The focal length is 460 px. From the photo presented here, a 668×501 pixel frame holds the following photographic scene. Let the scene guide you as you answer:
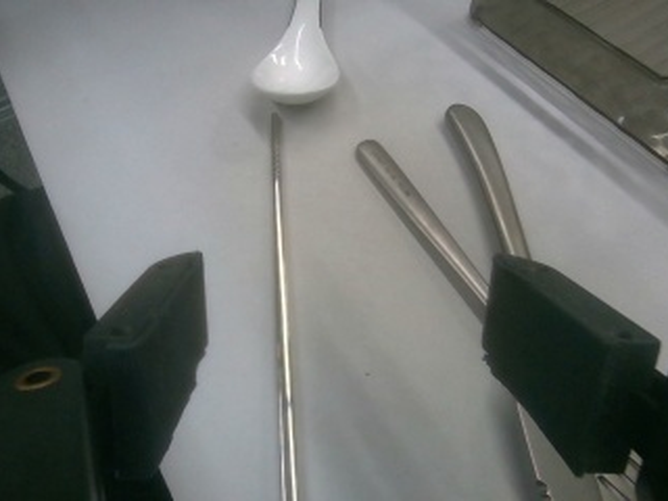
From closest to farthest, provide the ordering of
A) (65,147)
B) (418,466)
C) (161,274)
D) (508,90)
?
(161,274) < (418,466) < (65,147) < (508,90)

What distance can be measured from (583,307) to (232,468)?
0.121 metres

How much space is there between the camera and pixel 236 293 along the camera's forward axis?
0.590ft

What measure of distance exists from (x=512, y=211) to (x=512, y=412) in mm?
81

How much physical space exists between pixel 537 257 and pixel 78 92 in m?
0.241

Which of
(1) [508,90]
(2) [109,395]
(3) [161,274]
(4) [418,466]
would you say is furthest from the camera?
(1) [508,90]

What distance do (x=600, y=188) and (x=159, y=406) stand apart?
0.677 ft

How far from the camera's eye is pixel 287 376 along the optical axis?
16.4cm

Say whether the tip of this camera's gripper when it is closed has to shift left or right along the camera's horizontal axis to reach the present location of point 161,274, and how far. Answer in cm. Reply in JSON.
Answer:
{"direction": "left", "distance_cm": 3.5}

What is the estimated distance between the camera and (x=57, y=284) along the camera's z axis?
241 mm

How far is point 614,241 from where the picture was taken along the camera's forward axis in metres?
0.194

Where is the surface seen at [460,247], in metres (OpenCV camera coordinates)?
(0.051, -0.001, 0.190)

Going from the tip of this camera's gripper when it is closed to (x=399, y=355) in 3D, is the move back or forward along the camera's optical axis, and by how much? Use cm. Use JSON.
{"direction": "forward", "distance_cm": 5.6}

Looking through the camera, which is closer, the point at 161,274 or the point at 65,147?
the point at 161,274

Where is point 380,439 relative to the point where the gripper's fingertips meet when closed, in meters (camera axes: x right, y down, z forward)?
(0.014, 0.057, 0.042)

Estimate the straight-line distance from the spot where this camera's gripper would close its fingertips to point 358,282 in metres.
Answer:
0.071

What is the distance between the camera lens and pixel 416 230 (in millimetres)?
195

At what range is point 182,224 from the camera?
0.640ft

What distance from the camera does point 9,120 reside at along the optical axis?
3.554 feet

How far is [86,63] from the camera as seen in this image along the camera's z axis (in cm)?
24.5

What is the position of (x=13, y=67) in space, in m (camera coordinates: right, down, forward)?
(-0.181, -0.103, 0.243)

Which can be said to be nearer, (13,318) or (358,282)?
(358,282)

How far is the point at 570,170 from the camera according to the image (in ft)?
0.696

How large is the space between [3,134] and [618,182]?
129.8 centimetres

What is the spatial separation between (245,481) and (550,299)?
11.5 centimetres

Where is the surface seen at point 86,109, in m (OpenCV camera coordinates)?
(-0.129, -0.074, 0.228)

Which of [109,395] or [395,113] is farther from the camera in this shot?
[395,113]
